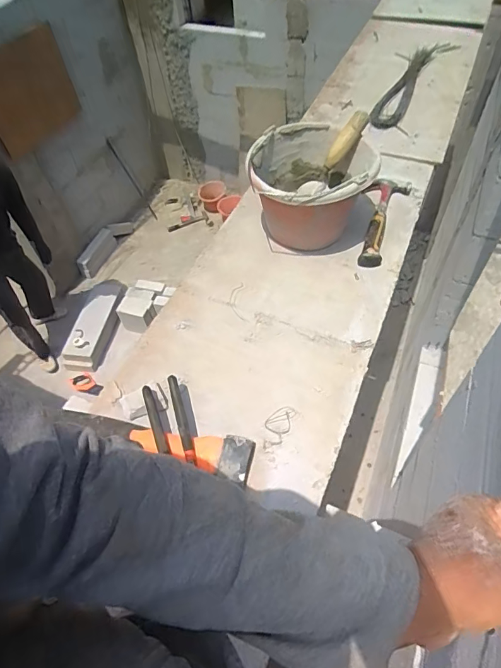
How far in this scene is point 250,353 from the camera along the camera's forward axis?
0.759 meters

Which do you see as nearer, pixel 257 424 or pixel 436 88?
pixel 257 424

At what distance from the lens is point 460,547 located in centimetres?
25.9

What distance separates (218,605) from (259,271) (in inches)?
26.58

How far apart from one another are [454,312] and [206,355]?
127.4 centimetres

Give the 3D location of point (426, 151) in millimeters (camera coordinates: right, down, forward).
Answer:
(432, -449, 1088)

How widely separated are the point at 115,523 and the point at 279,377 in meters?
0.506

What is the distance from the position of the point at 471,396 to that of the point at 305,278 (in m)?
0.379

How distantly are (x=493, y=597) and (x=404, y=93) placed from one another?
130.4 cm

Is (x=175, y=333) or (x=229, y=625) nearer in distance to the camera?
(x=229, y=625)

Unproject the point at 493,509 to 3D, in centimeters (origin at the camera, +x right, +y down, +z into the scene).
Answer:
(15.8, 11.4, 28.8)

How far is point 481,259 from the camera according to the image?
1.442 metres

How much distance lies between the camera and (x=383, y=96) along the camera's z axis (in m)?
1.211

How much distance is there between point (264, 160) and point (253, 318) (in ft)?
1.073

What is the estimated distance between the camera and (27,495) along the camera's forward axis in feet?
0.702

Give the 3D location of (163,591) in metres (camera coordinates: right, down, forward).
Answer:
(-0.047, 0.139, 0.238)

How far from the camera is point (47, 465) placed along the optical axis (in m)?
0.224

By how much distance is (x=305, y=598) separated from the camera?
0.782ft

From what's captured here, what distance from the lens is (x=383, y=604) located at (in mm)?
236

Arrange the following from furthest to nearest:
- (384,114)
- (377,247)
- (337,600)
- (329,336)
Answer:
(384,114) > (377,247) > (329,336) > (337,600)

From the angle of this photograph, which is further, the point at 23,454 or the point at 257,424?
the point at 257,424

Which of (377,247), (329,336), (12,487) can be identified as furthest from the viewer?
(377,247)

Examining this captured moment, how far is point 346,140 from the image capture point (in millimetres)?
838
